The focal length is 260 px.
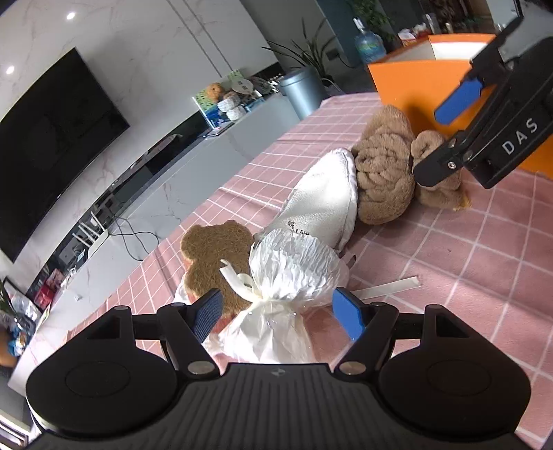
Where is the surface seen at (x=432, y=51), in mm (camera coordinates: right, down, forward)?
(273, -316, 310)

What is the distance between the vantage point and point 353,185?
21.0cm

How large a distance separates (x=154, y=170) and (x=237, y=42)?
1.051m

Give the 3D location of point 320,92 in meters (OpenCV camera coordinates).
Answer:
(0.253, -0.824, 1.379)

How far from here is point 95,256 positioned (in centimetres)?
115.0

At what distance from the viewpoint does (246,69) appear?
1.538 meters

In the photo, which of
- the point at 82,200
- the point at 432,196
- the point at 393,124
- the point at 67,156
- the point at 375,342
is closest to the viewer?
the point at 375,342

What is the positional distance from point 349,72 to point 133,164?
200.0 cm

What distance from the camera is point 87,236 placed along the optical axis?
1252 mm

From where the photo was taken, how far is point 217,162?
4.617 feet

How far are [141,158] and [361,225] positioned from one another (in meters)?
1.531

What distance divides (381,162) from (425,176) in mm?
75

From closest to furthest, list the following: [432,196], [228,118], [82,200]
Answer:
1. [432,196]
2. [82,200]
3. [228,118]

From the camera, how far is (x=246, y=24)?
1.403 meters

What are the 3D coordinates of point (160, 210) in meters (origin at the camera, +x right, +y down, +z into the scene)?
(-0.638, -0.111, 1.303)

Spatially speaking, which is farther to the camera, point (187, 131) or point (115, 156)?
point (187, 131)

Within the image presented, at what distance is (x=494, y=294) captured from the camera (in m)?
0.120

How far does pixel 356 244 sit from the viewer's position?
216mm

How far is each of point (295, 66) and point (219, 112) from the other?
74.3 centimetres

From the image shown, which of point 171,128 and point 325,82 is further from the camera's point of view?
point 325,82

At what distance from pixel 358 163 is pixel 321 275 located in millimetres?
129

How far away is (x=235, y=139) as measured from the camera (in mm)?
1424

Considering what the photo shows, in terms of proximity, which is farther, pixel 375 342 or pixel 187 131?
pixel 187 131
